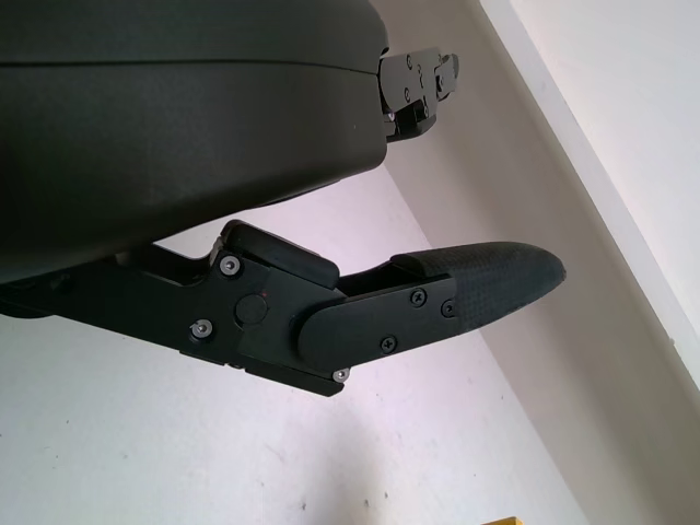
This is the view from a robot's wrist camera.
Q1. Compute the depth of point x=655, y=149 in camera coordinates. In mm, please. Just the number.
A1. 473

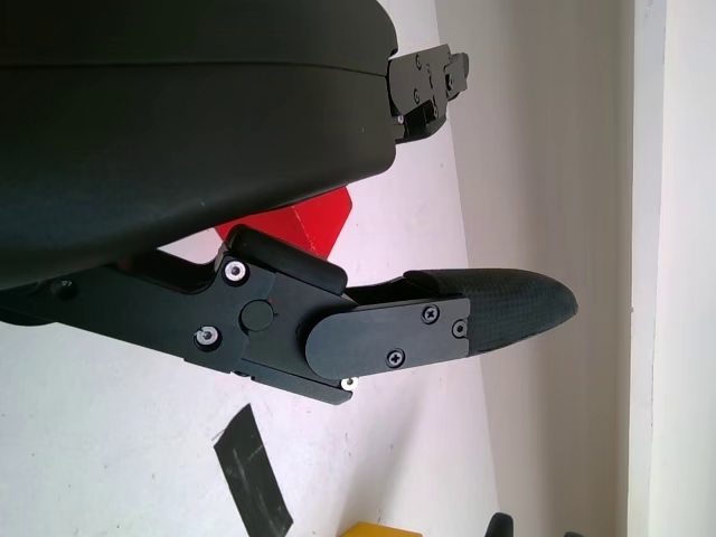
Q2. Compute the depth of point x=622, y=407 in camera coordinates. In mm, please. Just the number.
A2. 530

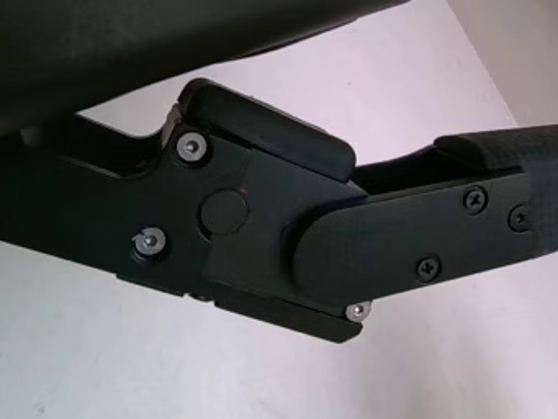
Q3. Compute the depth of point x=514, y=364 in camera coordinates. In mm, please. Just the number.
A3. 303

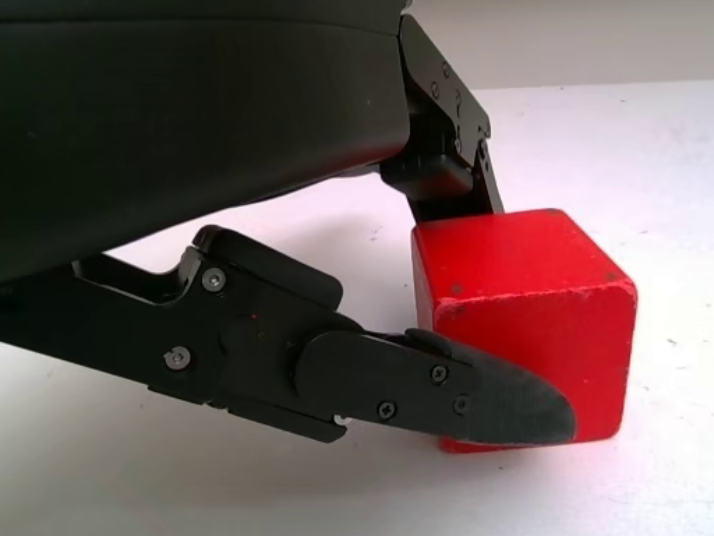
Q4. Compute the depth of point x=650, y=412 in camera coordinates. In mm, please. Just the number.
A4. 161

